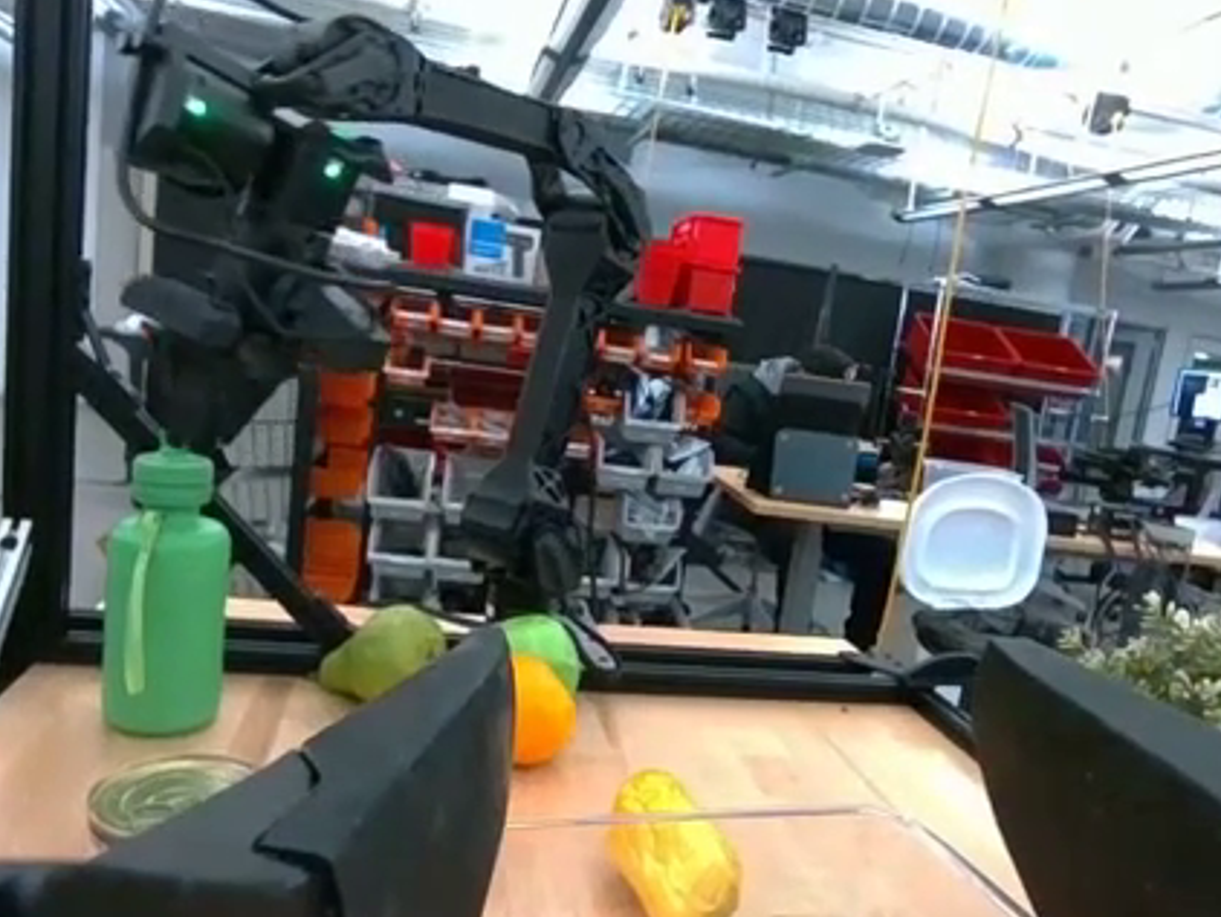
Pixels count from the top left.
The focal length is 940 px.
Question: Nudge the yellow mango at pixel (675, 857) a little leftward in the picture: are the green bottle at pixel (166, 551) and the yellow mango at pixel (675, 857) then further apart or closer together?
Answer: closer together

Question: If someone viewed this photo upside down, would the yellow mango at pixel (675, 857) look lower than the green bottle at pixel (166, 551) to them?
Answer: no

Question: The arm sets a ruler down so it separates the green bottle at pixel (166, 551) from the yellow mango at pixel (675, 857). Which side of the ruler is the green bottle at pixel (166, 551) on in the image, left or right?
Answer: left

